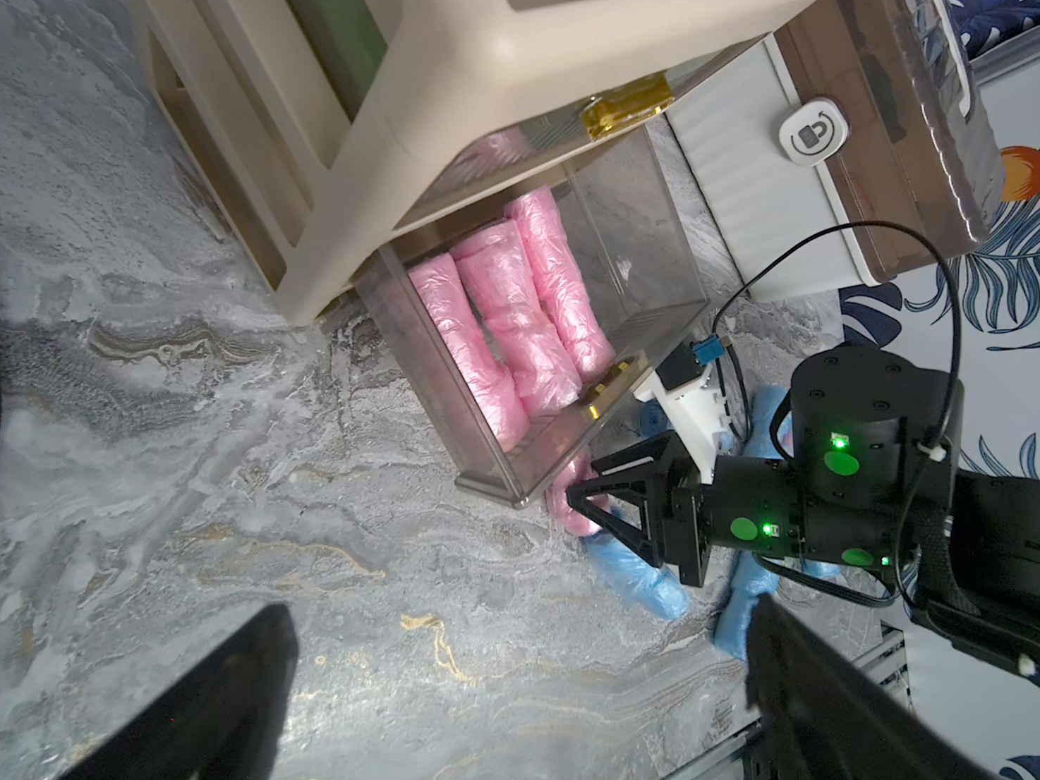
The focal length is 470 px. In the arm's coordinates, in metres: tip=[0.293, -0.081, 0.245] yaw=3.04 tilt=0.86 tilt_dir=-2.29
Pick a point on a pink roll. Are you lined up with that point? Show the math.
Pink roll: at (434, 276)
Where the gripper would land if lowered vertically: (306, 521)
Gap right in the image ≈ 0.033 m
Gap up in the image ≈ 0.120 m
Image right, in the arm's axes = (cos(yaw), sin(yaw)) = (cos(3.04), sin(3.04)) = (-0.995, 0.101)
Image up, in the arm's axes = (-sin(yaw), cos(yaw)) = (-0.101, -0.995)
Move = gap right × image right + gap up × image up = 0.033 × (-0.995, 0.101) + 0.120 × (-0.101, -0.995) = (-0.045, -0.116) m
New position = tip + move = (0.293, -0.081) + (-0.045, -0.116) = (0.248, -0.197) m
Length of the move = √((-0.045)² + (-0.116)²) = 0.124 m
Lined up (within 0.02 m)? 0.124 ≥ 0.02, so no
